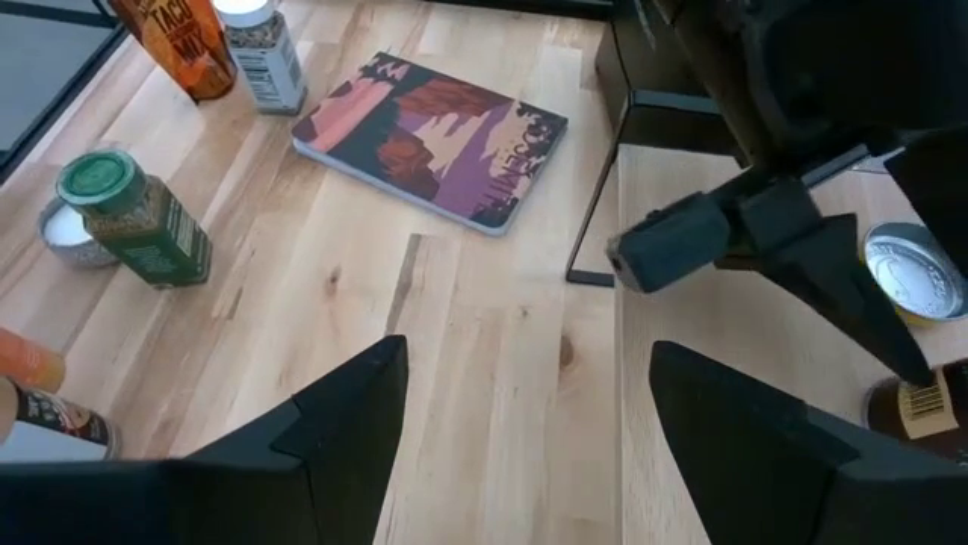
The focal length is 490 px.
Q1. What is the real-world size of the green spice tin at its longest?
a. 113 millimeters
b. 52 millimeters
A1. a

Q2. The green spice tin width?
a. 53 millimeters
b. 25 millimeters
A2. a

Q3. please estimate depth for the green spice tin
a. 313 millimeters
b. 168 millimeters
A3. a

